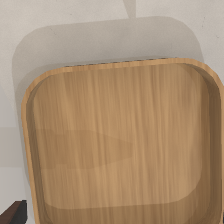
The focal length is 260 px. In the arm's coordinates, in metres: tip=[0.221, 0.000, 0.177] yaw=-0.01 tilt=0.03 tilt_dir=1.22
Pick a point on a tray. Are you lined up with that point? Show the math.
Tray: pixel (127, 143)
Spot straight below the gripper: (115, 153)
Gap right in the image: about 0.010 m
Gap up in the image: about 0.008 m
Image right, in the arm's axes = (cos(yaw), sin(yaw)) = (cos(-0.01), sin(-0.01)) = (1.000, -0.010)
Image up, in the arm's axes = (-sin(yaw), cos(yaw)) = (0.010, 1.000)
Move = gap right * image right + gap up * image up = 0.010 * (1.000, -0.010) + 0.008 * (0.010, 1.000) = (0.010, 0.008) m
Goal = tip + move = (0.221, 0.000) + (0.010, 0.008) = (0.231, 0.008) m
Distance to move = sqrt(0.010^2 + 0.008^2) = 0.013 m
Lined up (within 0.02 m)? 0.013 < 0.02, so yes
